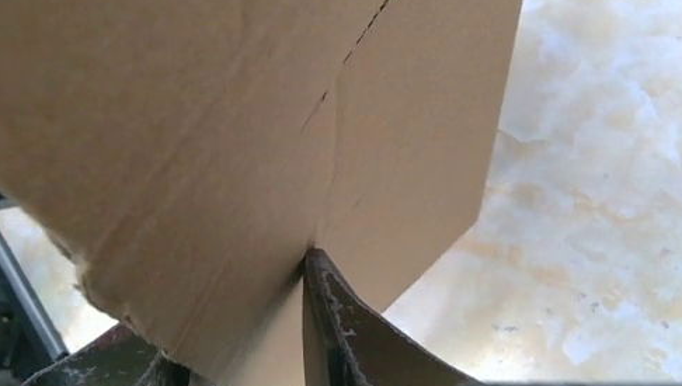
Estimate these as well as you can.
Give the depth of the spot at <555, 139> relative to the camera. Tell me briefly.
Roughly 12.4 inches from the viewpoint.
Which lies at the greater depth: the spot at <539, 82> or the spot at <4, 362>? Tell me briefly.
The spot at <4, 362>, by depth.
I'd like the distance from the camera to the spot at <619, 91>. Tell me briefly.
Roughly 12.1 inches from the viewpoint.
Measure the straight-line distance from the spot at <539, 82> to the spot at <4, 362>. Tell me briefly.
Close to 16.4 inches.
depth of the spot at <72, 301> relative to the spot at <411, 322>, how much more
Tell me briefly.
Depth difference is 4.5 inches.
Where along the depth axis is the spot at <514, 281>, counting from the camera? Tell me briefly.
The spot at <514, 281> sits about 12.2 inches away.
